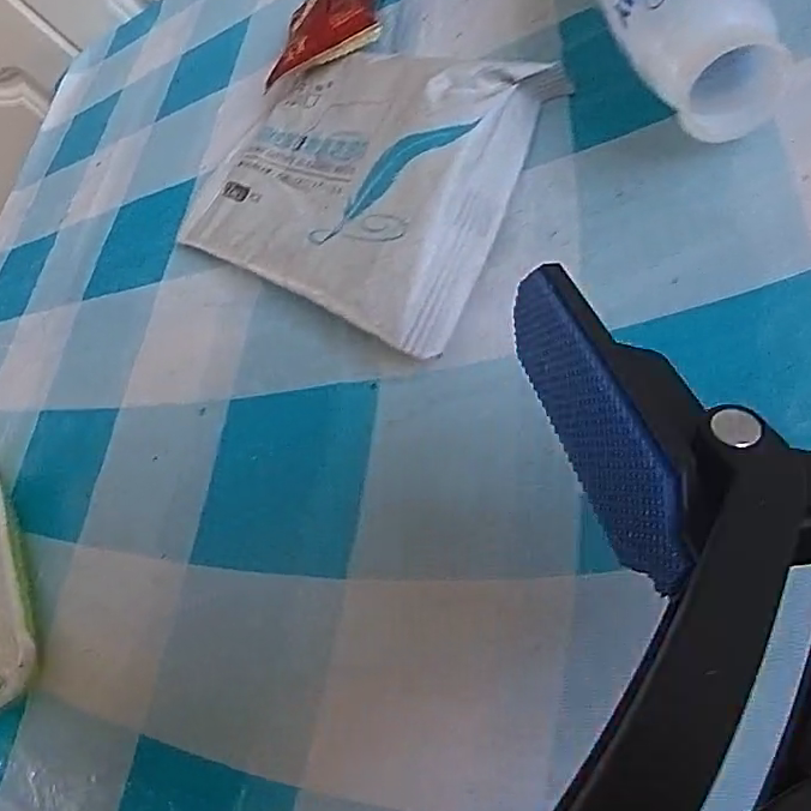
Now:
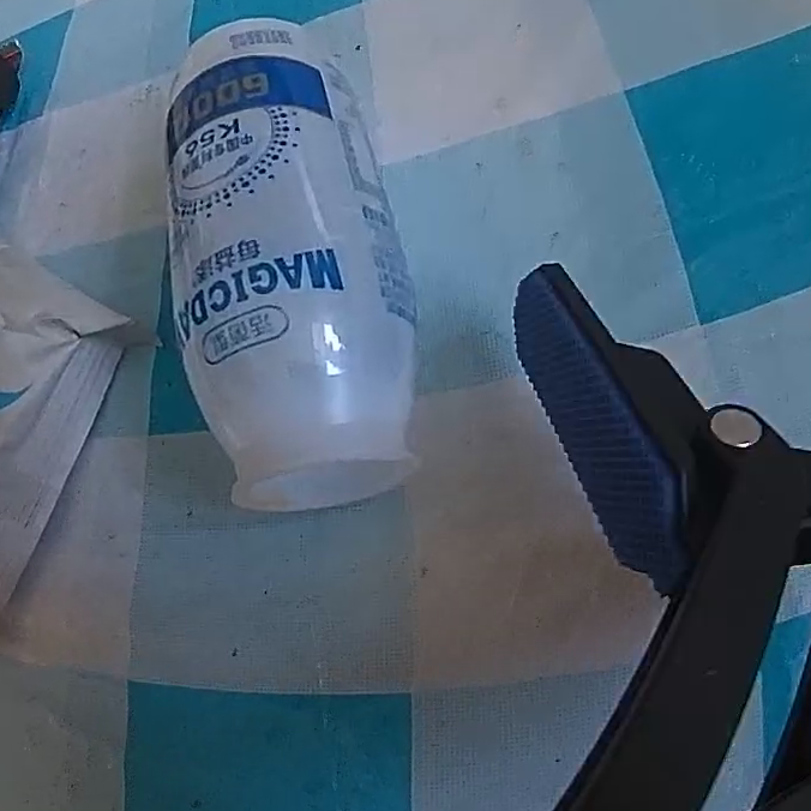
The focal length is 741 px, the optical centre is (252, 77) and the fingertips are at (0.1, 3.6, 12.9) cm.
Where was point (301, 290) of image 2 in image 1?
out of view
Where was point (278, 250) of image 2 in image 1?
out of view
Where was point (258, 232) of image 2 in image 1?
out of view
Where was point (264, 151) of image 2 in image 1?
out of view
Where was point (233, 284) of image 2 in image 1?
out of view
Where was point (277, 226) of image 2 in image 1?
out of view
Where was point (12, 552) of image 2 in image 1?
[470, 260]
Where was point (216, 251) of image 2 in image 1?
out of view
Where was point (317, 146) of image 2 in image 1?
out of view
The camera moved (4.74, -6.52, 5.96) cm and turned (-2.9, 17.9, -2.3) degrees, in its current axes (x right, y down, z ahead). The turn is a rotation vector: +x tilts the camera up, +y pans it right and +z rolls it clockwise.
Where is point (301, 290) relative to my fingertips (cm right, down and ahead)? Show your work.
Same point in image 1: out of view, so can't triangulate
Depth by eye ≈ 10.8 cm
Right of the camera = (x − centre x) × depth / focal length = (301 − 252) × 10.8 / 741 = 0.7 cm
Down from the camera = (y − centre y) × depth / focal length = (290 − 77) × 10.8 / 741 = 3.1 cm
From the fingertips = (right, down, depth) − fingertips = (0.7, 3.1, 10.8) − (0.1, 3.6, 12.9) = (0.6, -0.5, -2.1) cm
Would closing now pinch that exact spot? yes
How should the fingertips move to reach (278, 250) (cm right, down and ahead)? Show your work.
Same point in image 1: out of view, so can't triangulate
Depth by eye ≈ 11.3 cm
Right of the camera = (x − centre x) × depth / focal length = (278 − 252) × 11.3 / 741 = 0.4 cm
Down from the camera = (y − centre y) × depth / focal length = (250 − 77) × 11.3 / 741 = 2.6 cm
From the fingertips = (right, down, depth) − fingertips = (0.4, 2.6, 11.3) − (0.1, 3.6, 12.9) = (0.3, -1.0, -1.6) cm
Would closing now pinch that exact spot? maybe
